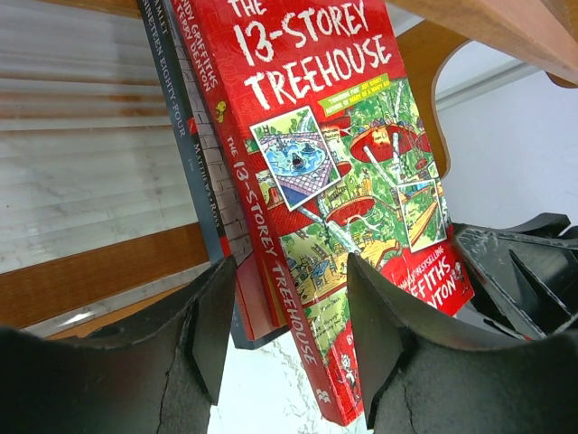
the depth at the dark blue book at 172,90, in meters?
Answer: Around 0.158 meters.
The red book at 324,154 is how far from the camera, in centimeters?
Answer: Close to 16.3 centimeters.
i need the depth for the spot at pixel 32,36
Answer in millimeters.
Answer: About 259 millimeters.
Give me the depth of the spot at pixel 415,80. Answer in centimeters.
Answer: Close to 35.2 centimeters.
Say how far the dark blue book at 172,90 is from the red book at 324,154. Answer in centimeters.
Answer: Approximately 7.4 centimeters.
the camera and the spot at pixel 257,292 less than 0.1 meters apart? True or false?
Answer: false
